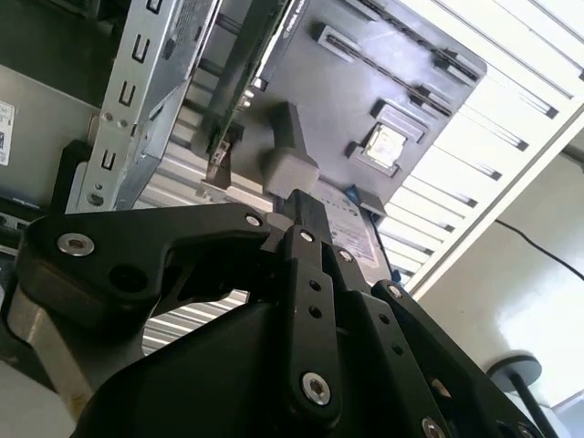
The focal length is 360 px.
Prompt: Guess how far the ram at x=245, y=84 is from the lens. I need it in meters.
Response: ~0.260 meters.

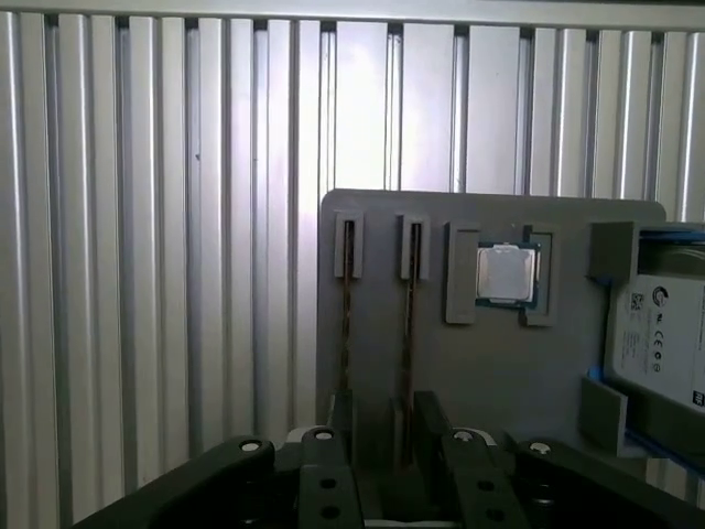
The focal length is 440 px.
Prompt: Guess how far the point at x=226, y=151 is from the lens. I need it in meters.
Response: ~0.255 meters.

